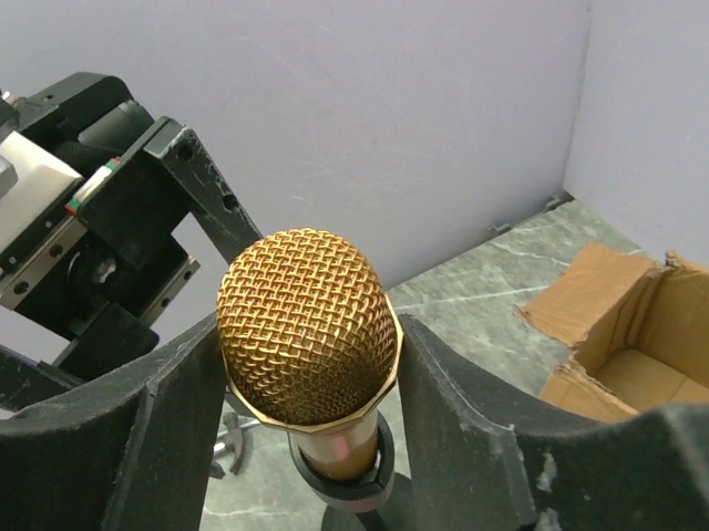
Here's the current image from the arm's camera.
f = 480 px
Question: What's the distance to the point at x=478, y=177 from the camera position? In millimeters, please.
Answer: 628 mm or so.

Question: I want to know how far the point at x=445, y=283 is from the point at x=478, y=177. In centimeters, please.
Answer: About 14 cm.

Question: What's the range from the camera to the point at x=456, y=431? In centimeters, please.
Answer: I'd say 8 cm.

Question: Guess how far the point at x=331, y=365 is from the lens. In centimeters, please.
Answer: Estimated at 12 cm.

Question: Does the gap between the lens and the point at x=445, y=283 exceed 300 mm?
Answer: Yes.

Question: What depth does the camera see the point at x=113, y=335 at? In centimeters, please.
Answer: 23 cm from the camera.

